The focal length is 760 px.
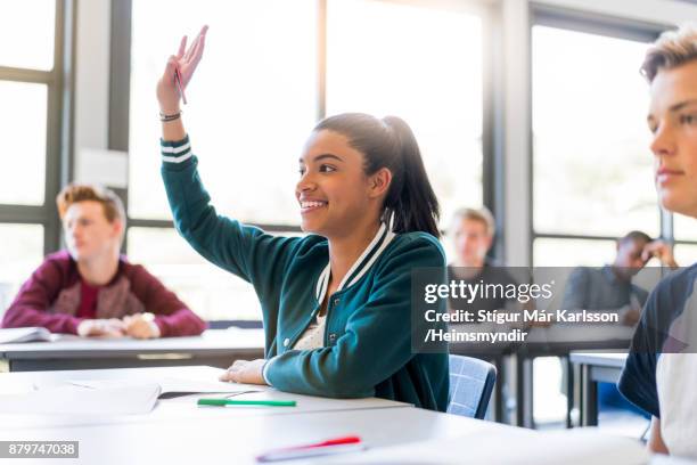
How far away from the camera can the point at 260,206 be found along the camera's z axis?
4.66 metres

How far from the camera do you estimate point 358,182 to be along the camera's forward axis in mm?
1736

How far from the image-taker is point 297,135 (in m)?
4.75

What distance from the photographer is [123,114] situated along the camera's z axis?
422 cm

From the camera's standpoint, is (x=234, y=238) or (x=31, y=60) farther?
(x=31, y=60)

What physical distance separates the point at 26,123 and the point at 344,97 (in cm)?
192

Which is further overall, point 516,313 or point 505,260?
point 505,260

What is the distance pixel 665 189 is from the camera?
2.90 ft

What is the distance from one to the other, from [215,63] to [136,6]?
1.77ft

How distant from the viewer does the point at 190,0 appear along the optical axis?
454 cm

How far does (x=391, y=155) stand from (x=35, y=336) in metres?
1.58

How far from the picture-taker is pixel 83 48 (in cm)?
411

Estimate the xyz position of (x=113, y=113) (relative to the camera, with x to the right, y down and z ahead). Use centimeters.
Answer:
(-129, -65, 419)

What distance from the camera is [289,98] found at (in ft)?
15.6

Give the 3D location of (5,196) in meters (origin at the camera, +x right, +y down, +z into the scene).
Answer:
(-1.80, -0.19, 4.02)

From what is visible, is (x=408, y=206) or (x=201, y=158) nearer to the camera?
(x=408, y=206)

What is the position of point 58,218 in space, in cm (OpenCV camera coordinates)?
(-156, -8, 411)

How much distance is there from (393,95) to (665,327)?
13.6ft

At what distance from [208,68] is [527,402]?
9.70 ft

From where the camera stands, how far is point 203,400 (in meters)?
1.28

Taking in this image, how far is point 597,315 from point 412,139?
282 centimetres

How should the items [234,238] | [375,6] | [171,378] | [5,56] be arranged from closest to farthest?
1. [171,378]
2. [234,238]
3. [5,56]
4. [375,6]

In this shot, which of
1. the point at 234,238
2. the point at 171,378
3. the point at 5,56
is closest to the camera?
the point at 171,378
